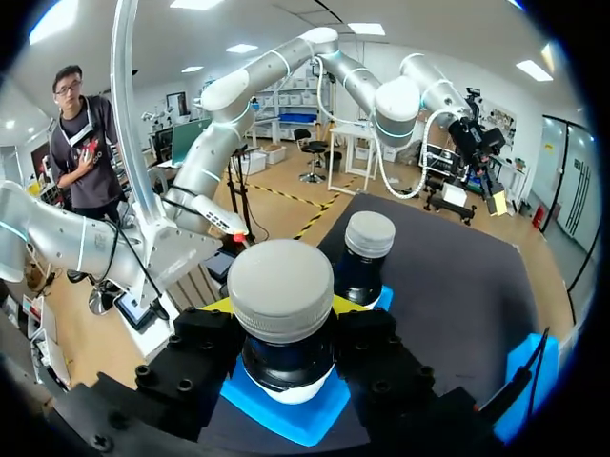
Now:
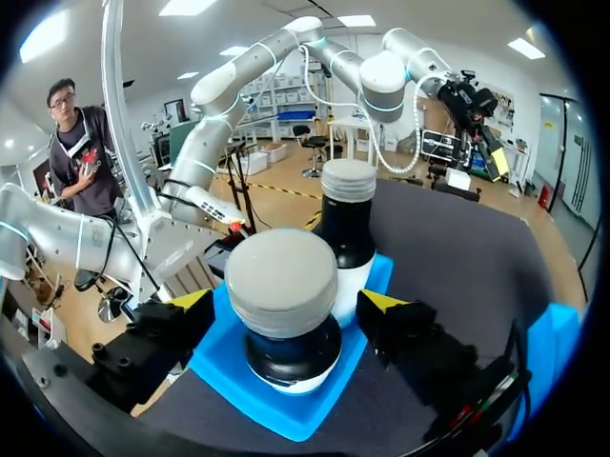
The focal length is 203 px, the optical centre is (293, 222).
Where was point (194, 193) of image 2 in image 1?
[200, 203]
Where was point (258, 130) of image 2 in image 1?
[259, 130]
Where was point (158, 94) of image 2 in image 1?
[161, 85]
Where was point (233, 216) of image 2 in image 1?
[237, 228]
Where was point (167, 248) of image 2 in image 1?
[170, 256]
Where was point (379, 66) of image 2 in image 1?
[396, 93]
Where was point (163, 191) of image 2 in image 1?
[167, 197]
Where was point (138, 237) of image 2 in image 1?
[142, 244]
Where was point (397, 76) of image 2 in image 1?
[413, 106]
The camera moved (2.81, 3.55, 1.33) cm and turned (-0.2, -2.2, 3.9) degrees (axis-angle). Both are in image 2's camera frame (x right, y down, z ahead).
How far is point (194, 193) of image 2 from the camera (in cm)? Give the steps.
Same point in image 1: (200, 203)
Lens distortion: too large to triangulate
Depth by eye ≈ 42.9 cm
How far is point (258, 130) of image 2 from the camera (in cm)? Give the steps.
Same point in image 1: (259, 130)
Lens distortion: too large to triangulate
Depth by eye ≈ 437.4 cm
